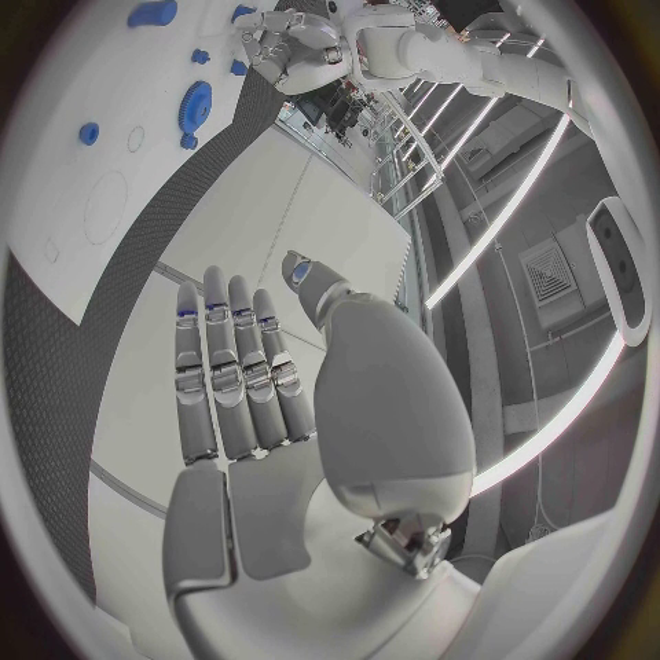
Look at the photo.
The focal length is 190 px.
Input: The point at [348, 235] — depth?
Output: 1066 mm
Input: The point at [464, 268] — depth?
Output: 1503 mm
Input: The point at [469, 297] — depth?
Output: 1980 mm
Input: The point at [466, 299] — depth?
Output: 2006 mm
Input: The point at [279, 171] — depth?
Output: 924 mm
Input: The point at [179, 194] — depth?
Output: 226 mm
